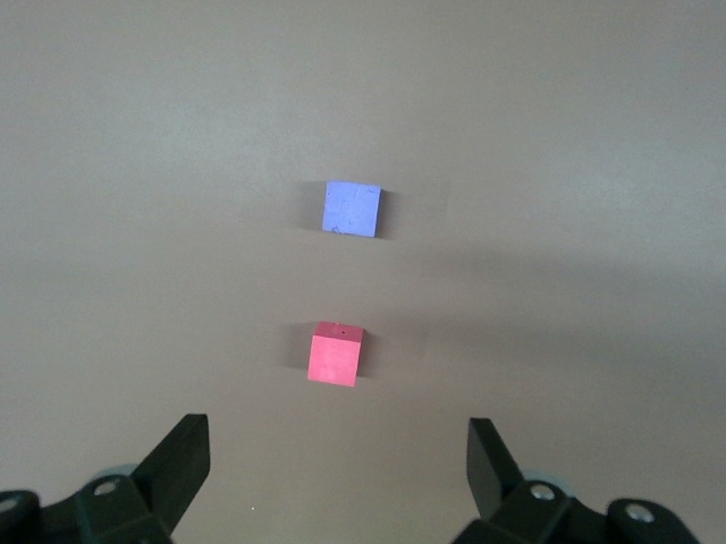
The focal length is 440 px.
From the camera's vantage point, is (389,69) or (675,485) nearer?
(389,69)

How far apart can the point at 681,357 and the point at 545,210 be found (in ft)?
0.916

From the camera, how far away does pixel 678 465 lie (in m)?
0.618

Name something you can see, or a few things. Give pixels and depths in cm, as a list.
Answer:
- red cube (336, 354): 54.1 cm
- purple cube (352, 210): 50.7 cm

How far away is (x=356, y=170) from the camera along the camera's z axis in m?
0.558

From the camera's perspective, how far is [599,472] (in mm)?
623

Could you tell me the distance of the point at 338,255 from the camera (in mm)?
577

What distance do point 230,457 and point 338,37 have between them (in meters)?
0.585

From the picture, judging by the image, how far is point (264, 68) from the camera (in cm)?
53.8

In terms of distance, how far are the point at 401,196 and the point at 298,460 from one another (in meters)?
0.401

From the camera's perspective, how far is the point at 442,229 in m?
0.568

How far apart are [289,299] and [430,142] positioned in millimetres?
273

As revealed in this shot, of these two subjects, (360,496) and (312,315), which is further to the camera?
(360,496)

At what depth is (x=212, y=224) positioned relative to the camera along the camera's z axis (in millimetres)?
574

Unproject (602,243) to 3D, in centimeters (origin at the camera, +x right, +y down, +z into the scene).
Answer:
(30.6, -4.4, 56.6)

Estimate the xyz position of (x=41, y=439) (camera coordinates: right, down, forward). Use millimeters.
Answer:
(-475, 237, 636)

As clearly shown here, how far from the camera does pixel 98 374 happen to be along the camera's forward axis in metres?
0.616
